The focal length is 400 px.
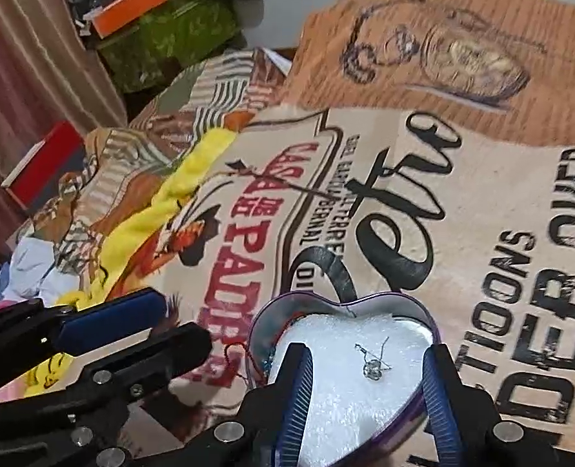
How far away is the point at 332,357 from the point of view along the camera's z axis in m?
0.201

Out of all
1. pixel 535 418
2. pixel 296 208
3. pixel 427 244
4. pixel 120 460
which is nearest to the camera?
pixel 120 460

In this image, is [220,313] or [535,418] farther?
[220,313]

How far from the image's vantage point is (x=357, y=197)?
0.955 ft

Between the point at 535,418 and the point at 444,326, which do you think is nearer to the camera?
the point at 535,418

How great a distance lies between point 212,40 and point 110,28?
43.8cm

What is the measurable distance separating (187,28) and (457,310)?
1.517 meters

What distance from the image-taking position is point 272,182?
0.330m

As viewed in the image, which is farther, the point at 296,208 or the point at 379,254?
the point at 296,208

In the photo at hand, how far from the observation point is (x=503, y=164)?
27.9cm

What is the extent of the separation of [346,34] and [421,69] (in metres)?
0.110

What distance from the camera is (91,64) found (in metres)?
1.491

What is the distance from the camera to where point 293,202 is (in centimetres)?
30.2

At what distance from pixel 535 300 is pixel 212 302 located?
204 mm

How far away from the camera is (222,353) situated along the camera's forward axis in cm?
24.5

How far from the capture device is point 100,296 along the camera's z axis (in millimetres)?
455

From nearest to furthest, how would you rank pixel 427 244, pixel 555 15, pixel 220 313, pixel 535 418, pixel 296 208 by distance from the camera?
1. pixel 535 418
2. pixel 427 244
3. pixel 220 313
4. pixel 296 208
5. pixel 555 15

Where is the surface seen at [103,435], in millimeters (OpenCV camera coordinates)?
(-56, 56, 97)

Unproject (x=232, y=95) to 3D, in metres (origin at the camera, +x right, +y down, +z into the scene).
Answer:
(-0.138, -0.324, 0.904)

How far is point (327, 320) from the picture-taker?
21.7cm

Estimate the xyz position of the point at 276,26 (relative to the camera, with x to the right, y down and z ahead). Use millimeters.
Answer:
(-78, -863, 1519)

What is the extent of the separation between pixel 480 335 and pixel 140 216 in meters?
0.400

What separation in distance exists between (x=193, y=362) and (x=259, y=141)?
0.996 feet
